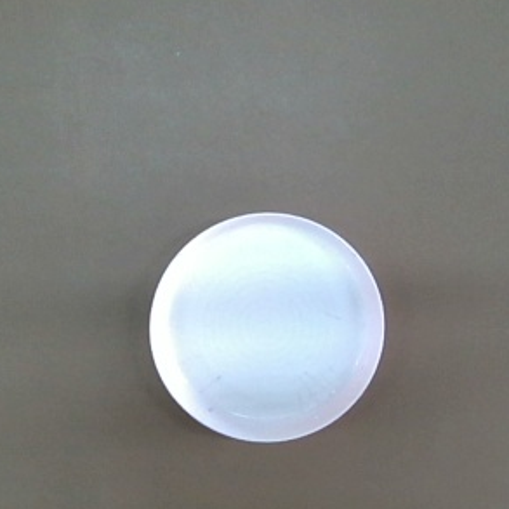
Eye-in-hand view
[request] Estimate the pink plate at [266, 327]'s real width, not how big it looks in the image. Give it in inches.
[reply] That'd be about 7.3 inches.
